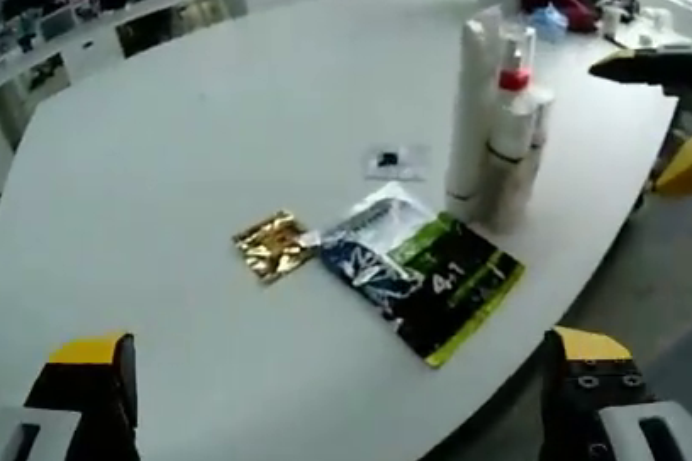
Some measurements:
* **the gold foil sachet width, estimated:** 2.4 in
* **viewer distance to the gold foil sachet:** 12.4 in
